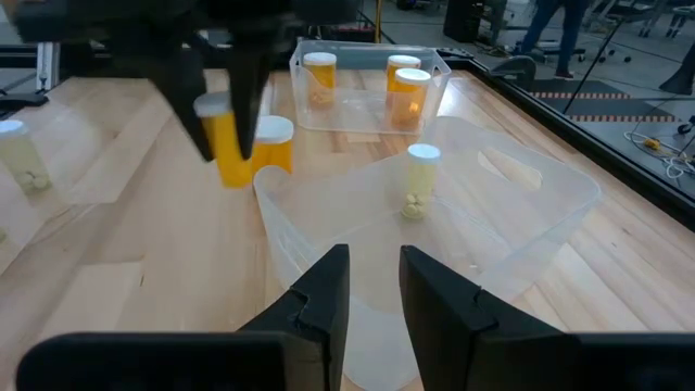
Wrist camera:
Input: The gripper should point straight at the white cap near (274, 128). How far must it move in each in-plane direction, in cm? Format: JSON Count left and down as positive.
Output: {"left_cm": 7.3, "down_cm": -0.3}
Input: From where this photo was taken, how far away is the white cap near (274, 128), in cm? Format: JSON
Output: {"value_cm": 31.2}
